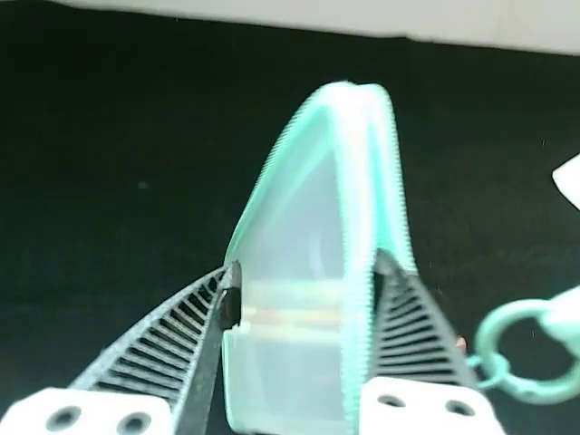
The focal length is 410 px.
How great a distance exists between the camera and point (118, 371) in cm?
8.6

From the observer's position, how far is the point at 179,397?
0.082 m

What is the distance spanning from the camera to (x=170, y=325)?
0.337ft

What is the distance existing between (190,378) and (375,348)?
0.136 ft

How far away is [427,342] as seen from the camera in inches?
3.70

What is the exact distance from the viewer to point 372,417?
7.2 cm

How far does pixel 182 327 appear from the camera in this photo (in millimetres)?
102

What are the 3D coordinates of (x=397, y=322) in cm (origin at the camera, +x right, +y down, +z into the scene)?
(2.6, 2.6, 10.1)

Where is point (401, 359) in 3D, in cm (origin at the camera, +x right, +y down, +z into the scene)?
(2.4, 3.1, 8.9)

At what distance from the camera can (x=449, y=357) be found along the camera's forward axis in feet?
0.286

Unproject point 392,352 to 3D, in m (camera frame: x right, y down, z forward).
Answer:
(0.023, 0.030, 0.092)

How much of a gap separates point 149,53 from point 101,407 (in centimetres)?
43.0

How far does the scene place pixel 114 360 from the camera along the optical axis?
3.44 inches

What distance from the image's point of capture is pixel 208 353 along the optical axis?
105 mm

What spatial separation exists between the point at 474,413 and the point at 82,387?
2.87 inches
